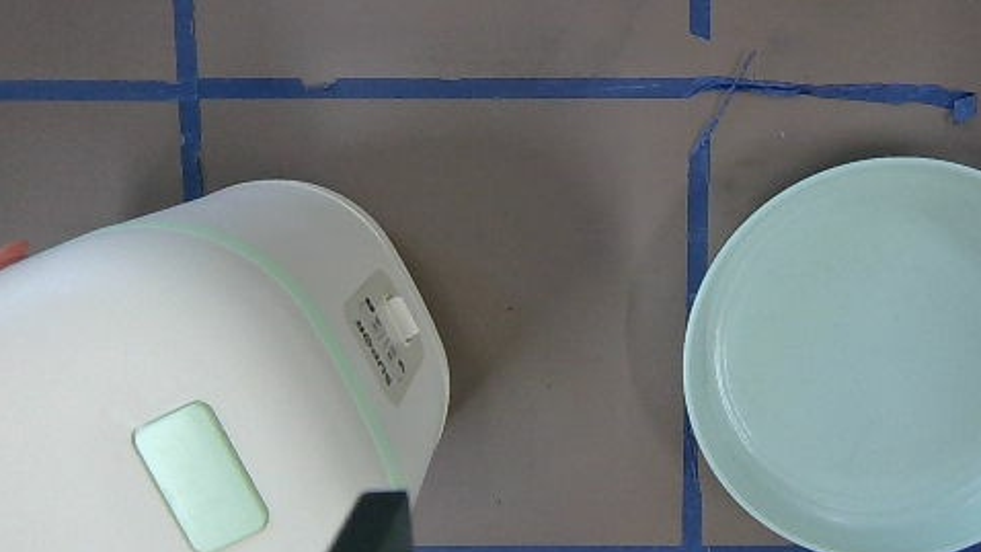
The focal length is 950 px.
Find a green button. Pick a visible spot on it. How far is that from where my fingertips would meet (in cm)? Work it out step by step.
Where the fingertips would meet: at (696, 512), depth ~ 16.0 cm
Green button: at (183, 448), depth ~ 28.3 cm
Ahead = object depth - fingertip depth = 28.3 - 16.0 = 12.3 cm
Right of the fingertips ~ -14.5 cm
Down from the fingertips ~ 2.8 cm
Straight-line distance = sqrt(ahead**2 + right**2 + down**2) = sqrt(12.3**2 + (-14.5)**2 + 2.8**2) = 19.2 cm
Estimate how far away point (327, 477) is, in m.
0.295
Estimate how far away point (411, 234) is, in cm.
46.3
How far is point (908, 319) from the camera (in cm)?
46.2
